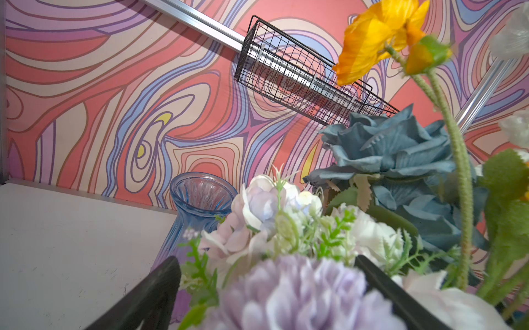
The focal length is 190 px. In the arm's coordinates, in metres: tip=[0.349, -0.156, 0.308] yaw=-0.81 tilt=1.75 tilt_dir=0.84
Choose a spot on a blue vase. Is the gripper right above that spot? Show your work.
Blue vase: pixel (202, 194)
Spot straight below the gripper: below the picture
Error right in the picture ~ -0.071 m
Error up in the picture ~ 0.211 m
Picture right, in the arm's axes = (cos(yaw), sin(yaw)) = (cos(-0.81), sin(-0.81)) = (0.689, -0.724)
Picture up, in the arm's axes = (-sin(yaw), cos(yaw)) = (0.724, 0.689)
Move = error right * picture right + error up * picture up = -0.071 * (0.689, -0.724) + 0.211 * (0.724, 0.689) = (0.104, 0.197) m
Goal = tip + move = (0.349, -0.156) + (0.104, 0.197) = (0.453, 0.041) m
Distance to move = sqrt(0.104**2 + 0.197**2) = 0.223 m
Lined up (within 0.02 m)? 0.223 >= 0.02, so no
